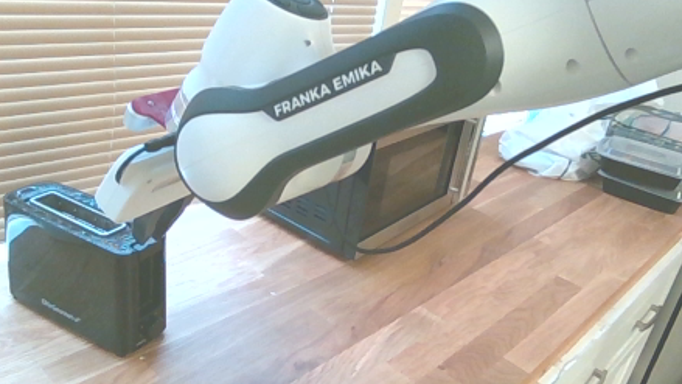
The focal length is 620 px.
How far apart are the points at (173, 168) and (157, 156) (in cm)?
1.9
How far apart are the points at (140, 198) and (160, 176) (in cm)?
2.9
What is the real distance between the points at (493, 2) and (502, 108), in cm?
6.4
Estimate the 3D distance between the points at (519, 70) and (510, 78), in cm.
0.7
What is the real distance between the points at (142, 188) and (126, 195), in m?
0.01
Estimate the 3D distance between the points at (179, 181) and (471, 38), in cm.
35.7
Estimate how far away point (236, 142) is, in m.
0.43
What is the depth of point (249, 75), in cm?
52.0
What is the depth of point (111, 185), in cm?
56.4
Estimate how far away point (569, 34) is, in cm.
34.9
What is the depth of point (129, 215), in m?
0.59
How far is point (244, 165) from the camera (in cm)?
42.9
